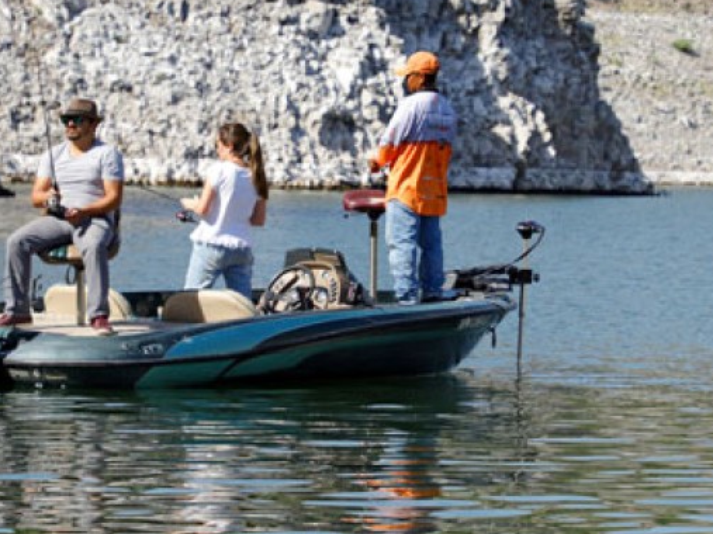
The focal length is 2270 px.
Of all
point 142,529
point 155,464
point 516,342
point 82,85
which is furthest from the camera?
point 82,85

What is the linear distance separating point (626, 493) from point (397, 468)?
1.45m

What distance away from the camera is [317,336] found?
16.1 m

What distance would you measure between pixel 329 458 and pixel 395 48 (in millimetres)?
64451

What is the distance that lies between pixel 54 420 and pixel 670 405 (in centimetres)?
464

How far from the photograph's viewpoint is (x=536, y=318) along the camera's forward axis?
81.1 ft

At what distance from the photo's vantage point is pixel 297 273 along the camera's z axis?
17.1 metres

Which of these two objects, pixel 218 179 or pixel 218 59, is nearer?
pixel 218 179

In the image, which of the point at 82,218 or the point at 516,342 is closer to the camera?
the point at 82,218

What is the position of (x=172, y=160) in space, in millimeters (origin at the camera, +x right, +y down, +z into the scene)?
(-5810, -3348, 71617)

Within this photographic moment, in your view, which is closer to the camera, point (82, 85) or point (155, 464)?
point (155, 464)

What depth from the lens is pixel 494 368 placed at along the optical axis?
19.0 m

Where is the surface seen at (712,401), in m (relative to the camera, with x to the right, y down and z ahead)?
(2.64, 1.00, 16.83)

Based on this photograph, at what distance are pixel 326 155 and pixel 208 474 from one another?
6155cm

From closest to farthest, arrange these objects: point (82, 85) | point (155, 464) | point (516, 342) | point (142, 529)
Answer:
point (142, 529) < point (155, 464) < point (516, 342) < point (82, 85)

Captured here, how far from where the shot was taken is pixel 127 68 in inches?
2923

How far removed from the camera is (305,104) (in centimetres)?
7407

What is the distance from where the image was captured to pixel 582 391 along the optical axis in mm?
17284

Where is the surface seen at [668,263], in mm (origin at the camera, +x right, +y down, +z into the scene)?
(5103, -57, 37136)

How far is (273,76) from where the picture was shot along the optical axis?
245 ft

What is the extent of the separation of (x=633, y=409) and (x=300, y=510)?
5627 mm

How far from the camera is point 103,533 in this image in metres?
10.0

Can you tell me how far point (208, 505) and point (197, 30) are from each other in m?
66.3
